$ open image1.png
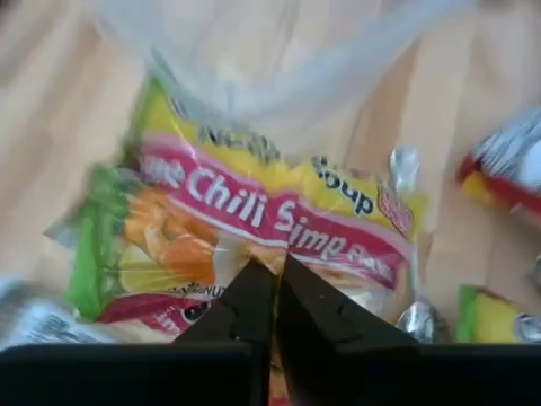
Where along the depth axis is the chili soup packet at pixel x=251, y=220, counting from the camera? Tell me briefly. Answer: Its depth is about 11.0 centimetres.
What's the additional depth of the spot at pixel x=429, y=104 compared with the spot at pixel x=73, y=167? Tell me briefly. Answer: My estimate is 5.7 centimetres.
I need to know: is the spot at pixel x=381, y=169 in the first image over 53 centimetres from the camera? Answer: No.
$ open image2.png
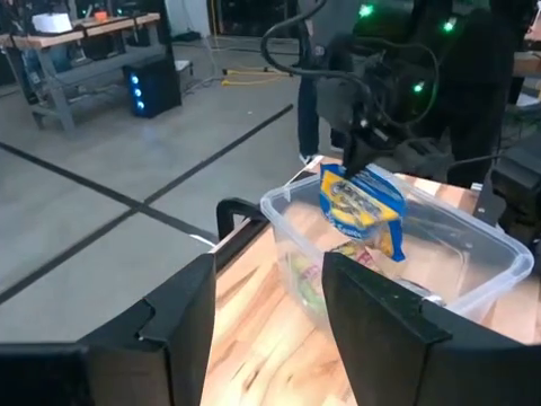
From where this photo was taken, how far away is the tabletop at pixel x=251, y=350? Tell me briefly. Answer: The camera is 46.2 centimetres from the tabletop at pixel x=251, y=350.
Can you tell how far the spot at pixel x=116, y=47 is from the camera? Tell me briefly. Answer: I'd say 335.1 centimetres.
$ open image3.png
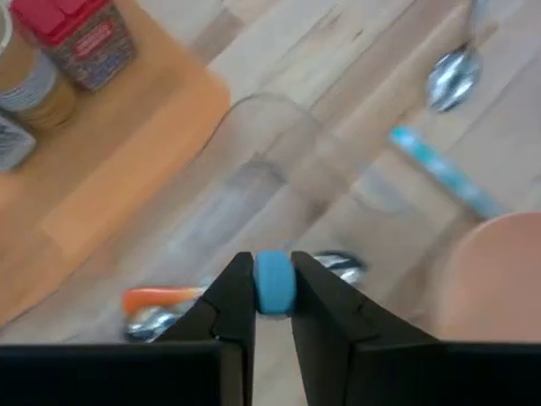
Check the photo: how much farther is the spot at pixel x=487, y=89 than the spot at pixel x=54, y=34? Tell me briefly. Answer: By about 11.5 centimetres.
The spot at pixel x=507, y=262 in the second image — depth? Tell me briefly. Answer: Looks like 37.3 centimetres.
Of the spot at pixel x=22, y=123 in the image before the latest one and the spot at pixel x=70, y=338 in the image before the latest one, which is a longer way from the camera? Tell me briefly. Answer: Farther: the spot at pixel x=22, y=123 in the image before the latest one
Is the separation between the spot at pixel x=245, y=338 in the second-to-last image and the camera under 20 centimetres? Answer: No.
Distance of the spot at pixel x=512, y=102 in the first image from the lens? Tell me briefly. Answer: 33.5 centimetres, roughly.
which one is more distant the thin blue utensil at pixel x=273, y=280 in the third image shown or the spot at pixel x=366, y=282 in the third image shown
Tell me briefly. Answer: The spot at pixel x=366, y=282 in the third image shown is more distant.
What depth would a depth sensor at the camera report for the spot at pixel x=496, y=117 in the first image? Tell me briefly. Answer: I'd say 32.8 centimetres.
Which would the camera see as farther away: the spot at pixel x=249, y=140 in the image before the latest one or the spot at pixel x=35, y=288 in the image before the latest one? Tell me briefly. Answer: The spot at pixel x=249, y=140 in the image before the latest one, it's more distant.
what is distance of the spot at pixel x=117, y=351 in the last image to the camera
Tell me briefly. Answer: The camera is 3.3 centimetres from the spot at pixel x=117, y=351 in the last image.
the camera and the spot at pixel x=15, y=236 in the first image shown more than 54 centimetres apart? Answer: No.
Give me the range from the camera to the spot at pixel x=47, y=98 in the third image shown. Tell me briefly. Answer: About 27.5 centimetres.
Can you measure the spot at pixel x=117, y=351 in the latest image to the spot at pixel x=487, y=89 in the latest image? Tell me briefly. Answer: Estimated: 42.1 centimetres.
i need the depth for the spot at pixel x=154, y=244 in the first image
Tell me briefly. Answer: About 11.3 centimetres from the camera.
